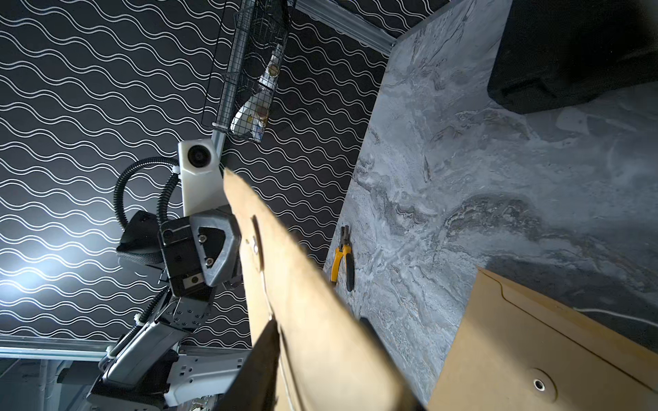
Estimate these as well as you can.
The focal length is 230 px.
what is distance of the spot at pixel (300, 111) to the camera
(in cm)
68.2
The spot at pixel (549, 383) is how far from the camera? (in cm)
20.4
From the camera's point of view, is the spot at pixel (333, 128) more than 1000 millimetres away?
no
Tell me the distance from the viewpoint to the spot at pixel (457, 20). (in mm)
425
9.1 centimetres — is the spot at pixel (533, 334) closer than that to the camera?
no
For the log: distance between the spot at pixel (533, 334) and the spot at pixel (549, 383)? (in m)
0.036
